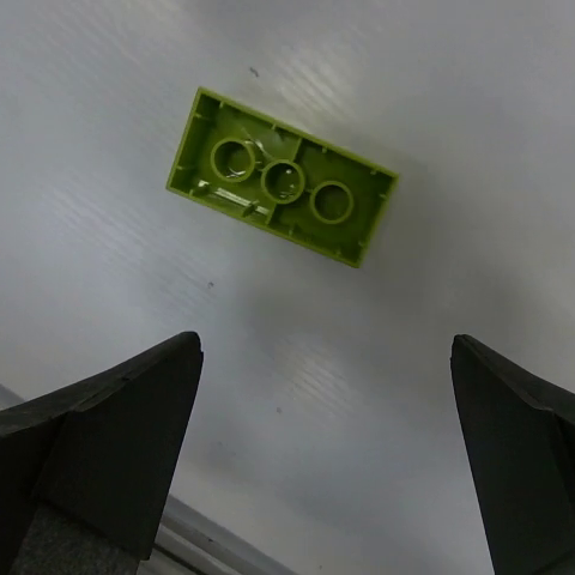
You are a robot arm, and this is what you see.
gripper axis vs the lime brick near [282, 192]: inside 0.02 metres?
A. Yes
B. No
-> B
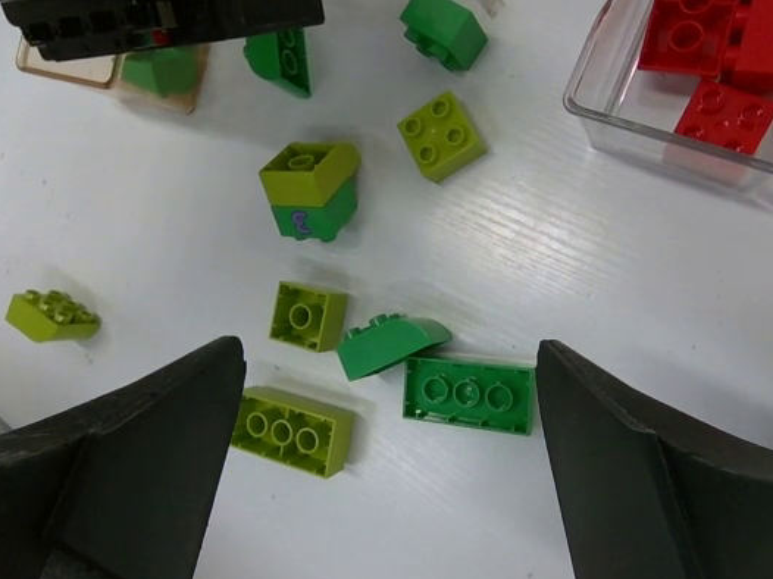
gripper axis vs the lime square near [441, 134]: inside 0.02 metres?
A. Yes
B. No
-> B
